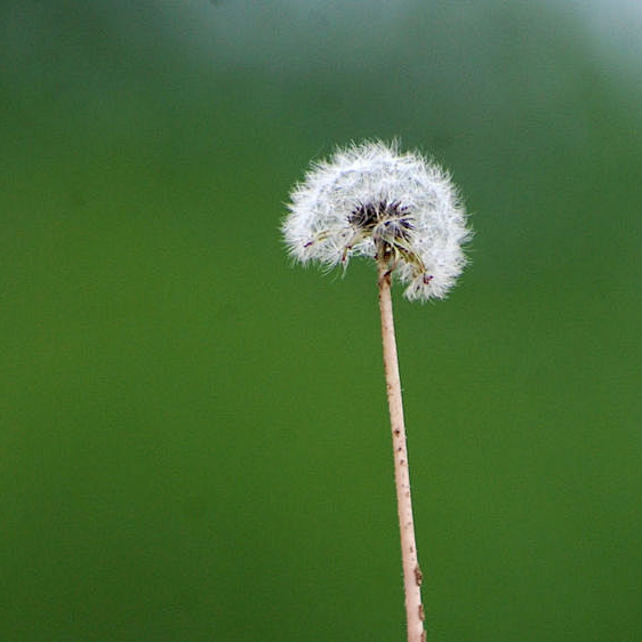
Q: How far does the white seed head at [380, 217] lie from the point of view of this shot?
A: The camera is separated from the white seed head at [380, 217] by 40.5 cm.
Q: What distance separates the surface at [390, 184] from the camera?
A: Looking through the camera, the surface at [390, 184] is about 40.8 cm away.
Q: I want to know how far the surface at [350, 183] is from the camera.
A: The picture puts the surface at [350, 183] at a depth of 41.5 cm.
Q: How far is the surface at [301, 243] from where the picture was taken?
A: The camera sees the surface at [301, 243] at a depth of 42.1 cm.
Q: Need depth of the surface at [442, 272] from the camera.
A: The surface at [442, 272] has a depth from the camera of 41.7 cm.
